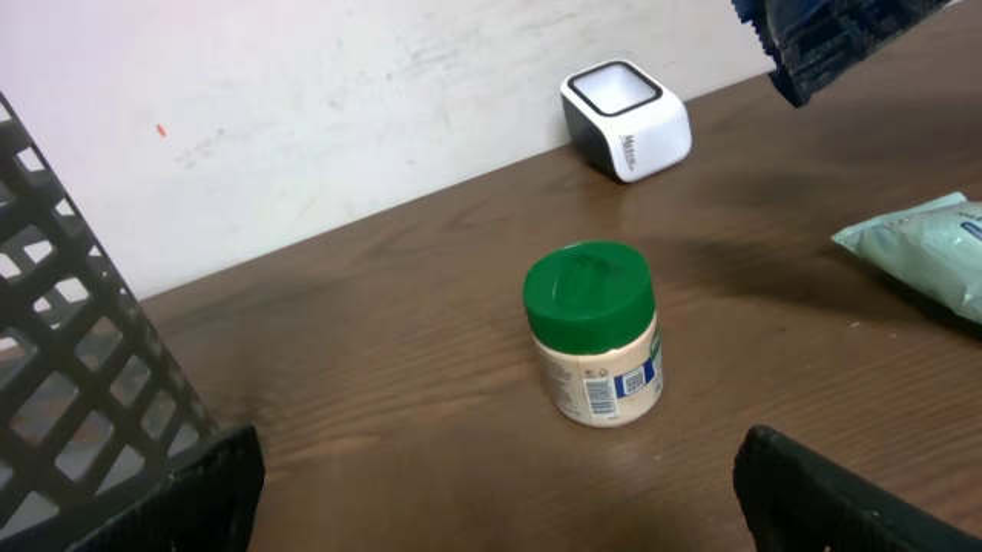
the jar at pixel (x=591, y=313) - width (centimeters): 6.2
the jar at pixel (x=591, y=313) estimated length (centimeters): 10.0
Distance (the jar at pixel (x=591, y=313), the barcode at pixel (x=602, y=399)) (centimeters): 5.5
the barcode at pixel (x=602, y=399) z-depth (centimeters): 26.2
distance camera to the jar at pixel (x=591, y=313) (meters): 0.236
